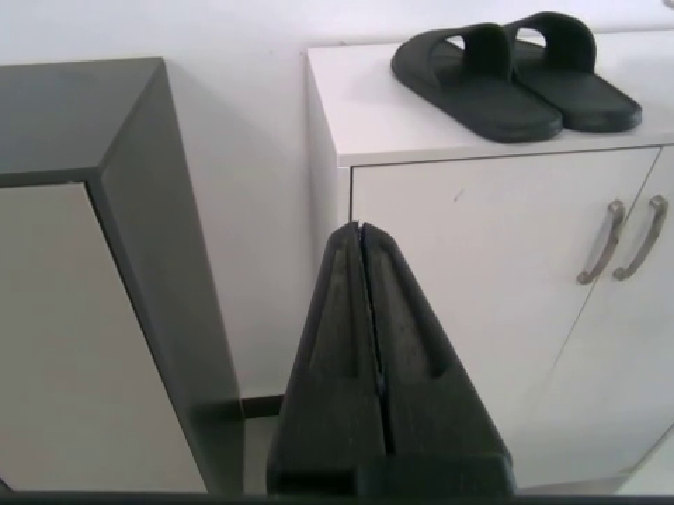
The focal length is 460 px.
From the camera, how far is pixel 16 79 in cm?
43.7

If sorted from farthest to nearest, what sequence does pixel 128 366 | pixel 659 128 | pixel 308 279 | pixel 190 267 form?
pixel 308 279 → pixel 190 267 → pixel 128 366 → pixel 659 128

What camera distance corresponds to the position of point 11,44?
1.516 ft

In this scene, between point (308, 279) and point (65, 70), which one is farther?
point (308, 279)

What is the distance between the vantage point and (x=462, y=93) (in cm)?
34.8

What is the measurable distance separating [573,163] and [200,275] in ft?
1.512

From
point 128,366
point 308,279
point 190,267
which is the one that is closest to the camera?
point 128,366

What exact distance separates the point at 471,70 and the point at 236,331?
58.4 cm

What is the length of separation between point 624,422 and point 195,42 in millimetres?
743

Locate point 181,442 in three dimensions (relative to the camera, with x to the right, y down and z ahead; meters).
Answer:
(-0.179, 0.220, 0.518)

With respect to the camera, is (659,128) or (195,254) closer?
(659,128)

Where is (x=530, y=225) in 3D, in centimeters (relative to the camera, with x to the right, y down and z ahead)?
(15.3, -2.2, 36.9)

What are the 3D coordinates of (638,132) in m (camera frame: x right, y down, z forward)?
(0.211, -0.084, 0.327)

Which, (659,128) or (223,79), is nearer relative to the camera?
(659,128)

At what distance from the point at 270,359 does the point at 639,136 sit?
688 mm

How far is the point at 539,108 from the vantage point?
323 mm

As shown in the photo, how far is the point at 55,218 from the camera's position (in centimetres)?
31.8

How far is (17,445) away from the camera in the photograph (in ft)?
1.591

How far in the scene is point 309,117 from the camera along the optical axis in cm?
53.3

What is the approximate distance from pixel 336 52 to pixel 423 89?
0.508ft

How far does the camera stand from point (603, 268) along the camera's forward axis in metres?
0.407

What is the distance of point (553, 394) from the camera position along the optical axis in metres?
0.566

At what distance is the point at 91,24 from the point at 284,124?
0.224 metres
